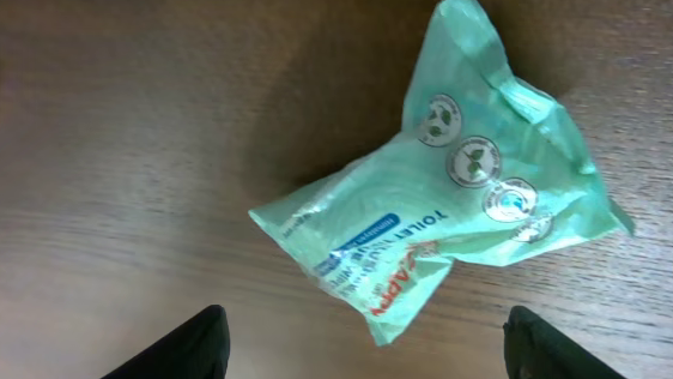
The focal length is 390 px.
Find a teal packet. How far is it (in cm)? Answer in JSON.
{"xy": [478, 191], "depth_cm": 10.8}
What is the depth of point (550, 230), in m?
0.115
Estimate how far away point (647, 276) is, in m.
0.155
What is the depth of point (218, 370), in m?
0.090
